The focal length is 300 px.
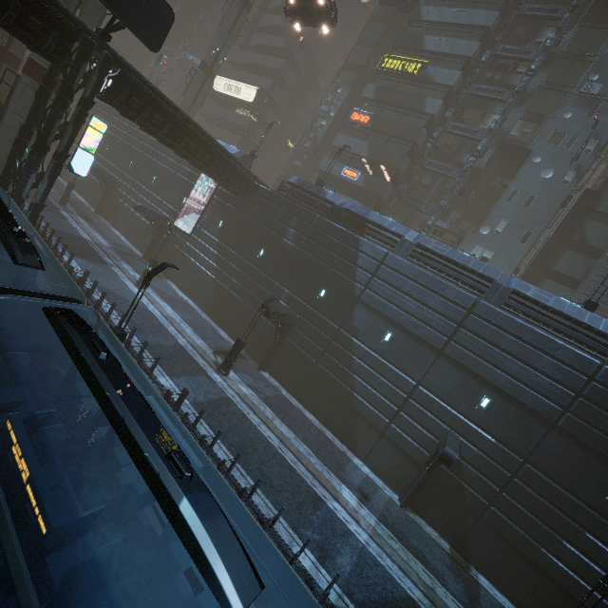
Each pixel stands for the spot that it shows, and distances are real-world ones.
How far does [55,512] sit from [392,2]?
4949 cm

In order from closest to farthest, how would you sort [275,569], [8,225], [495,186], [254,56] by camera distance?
[8,225] < [275,569] < [495,186] < [254,56]

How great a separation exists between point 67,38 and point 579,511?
3158 centimetres

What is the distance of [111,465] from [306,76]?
5635 centimetres

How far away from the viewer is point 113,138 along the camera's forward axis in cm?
3809

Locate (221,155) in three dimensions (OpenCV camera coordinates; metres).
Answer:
(-5.86, -10.61, 21.69)

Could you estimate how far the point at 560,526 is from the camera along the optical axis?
14.1 m

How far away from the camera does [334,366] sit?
66.7 feet

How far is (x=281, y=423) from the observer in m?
17.5

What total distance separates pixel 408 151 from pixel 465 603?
33.5 meters

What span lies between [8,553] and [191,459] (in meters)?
2.42

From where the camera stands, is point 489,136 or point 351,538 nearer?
point 351,538

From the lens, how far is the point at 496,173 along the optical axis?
33.2m

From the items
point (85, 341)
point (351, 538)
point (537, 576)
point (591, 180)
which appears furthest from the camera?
point (591, 180)

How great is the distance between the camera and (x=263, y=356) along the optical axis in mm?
23250

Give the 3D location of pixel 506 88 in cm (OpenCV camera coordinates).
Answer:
(2034, -2158, 3048)

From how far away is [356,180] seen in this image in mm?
32344

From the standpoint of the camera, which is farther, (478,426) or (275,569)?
(478,426)

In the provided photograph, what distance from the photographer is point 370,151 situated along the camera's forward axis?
3222 centimetres

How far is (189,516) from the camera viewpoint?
379cm

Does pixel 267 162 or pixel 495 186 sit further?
pixel 267 162

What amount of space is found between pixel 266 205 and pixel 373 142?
628 inches

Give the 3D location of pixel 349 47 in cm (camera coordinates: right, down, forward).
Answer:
(742, -4211, 5000)
